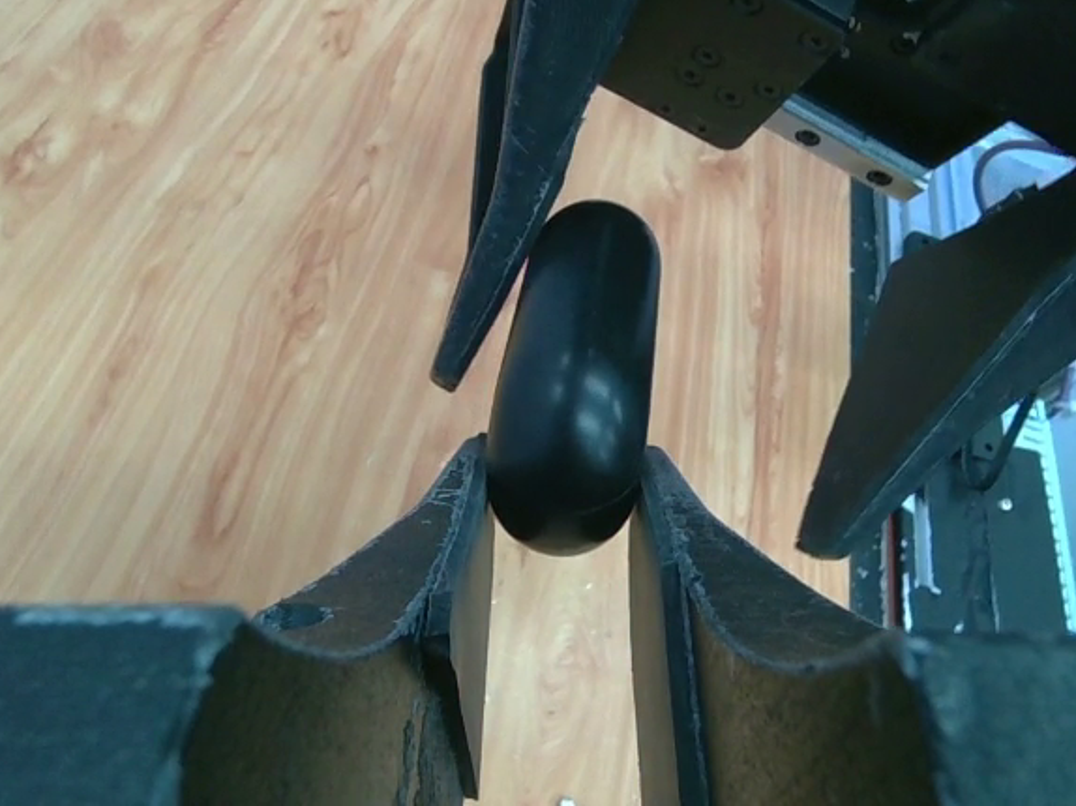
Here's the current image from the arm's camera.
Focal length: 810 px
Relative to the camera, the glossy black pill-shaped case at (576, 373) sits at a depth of 12 cm.
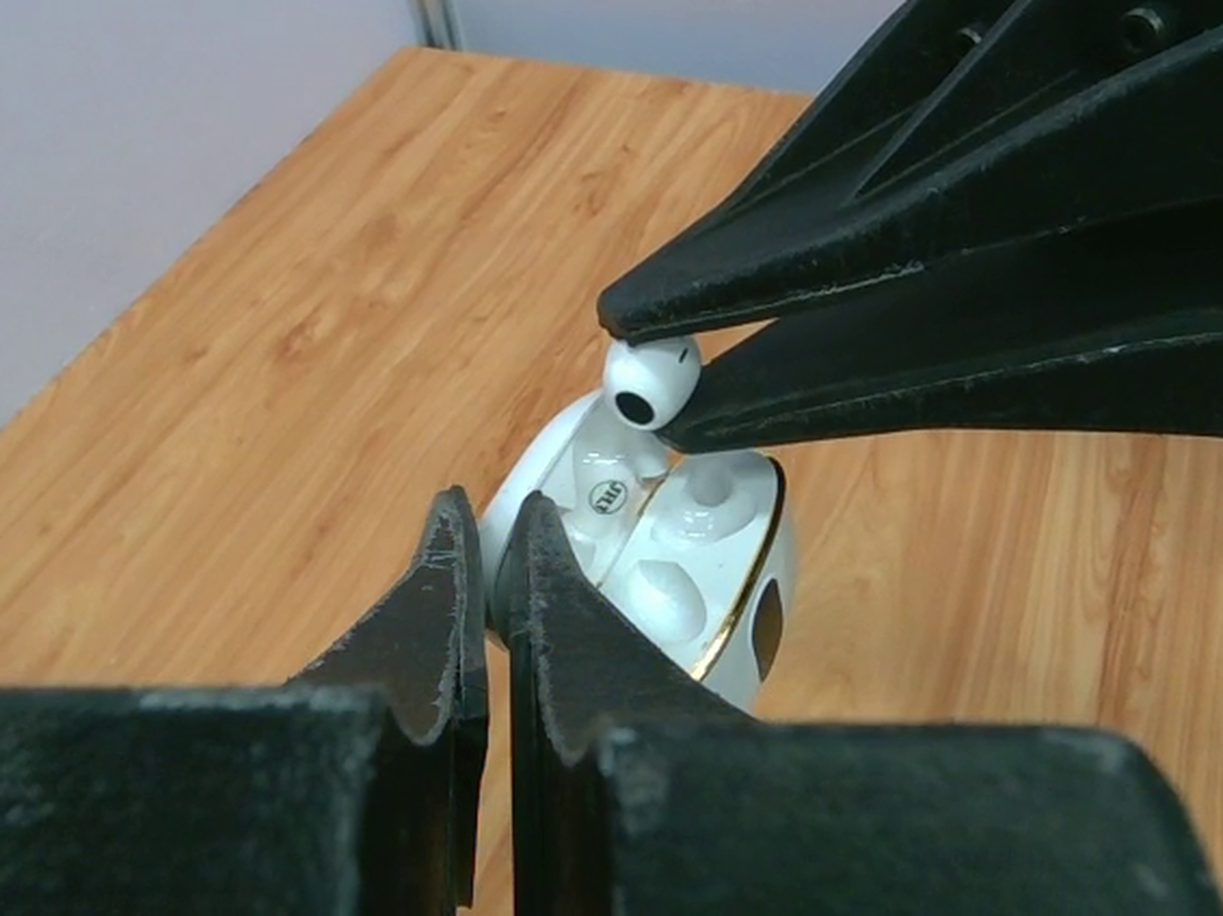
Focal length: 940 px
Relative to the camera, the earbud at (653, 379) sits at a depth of 14 cm.
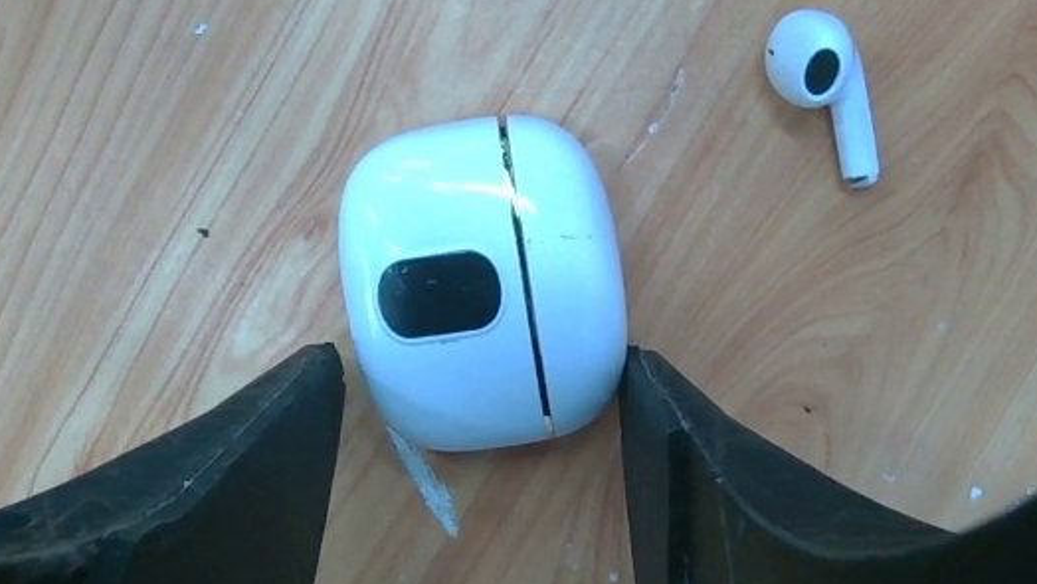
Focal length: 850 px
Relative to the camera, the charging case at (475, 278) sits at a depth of 13 cm.
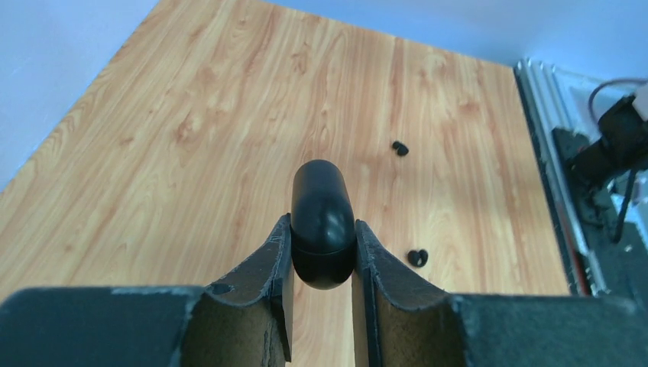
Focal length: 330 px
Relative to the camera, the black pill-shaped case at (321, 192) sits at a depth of 12 cm.
